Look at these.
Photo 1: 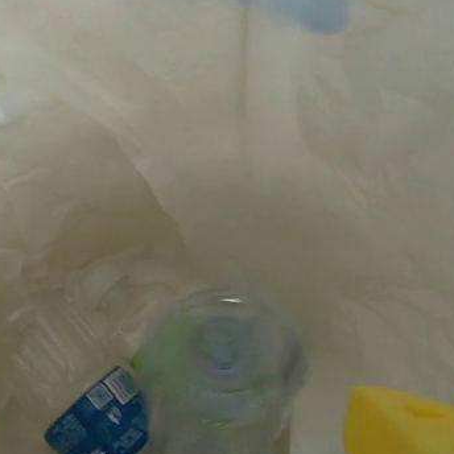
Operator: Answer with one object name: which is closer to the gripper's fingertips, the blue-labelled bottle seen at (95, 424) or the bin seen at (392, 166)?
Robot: the bin
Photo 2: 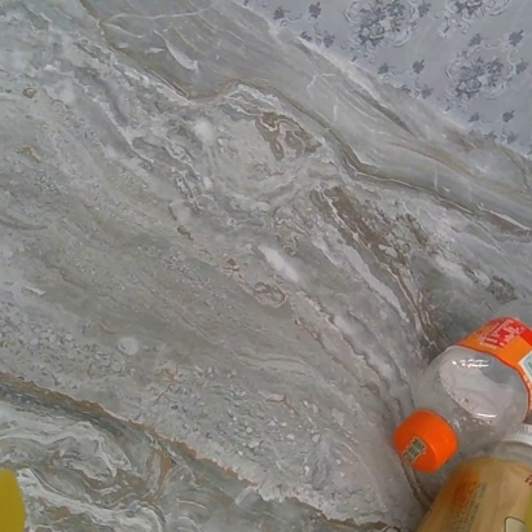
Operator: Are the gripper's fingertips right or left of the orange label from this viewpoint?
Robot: left
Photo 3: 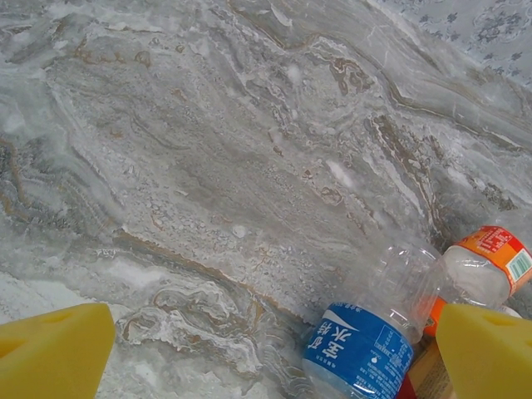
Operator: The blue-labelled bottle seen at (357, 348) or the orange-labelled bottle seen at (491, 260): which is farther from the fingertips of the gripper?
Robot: the orange-labelled bottle
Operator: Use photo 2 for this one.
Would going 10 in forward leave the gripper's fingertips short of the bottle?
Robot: no
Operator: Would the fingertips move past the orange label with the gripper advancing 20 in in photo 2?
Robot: yes
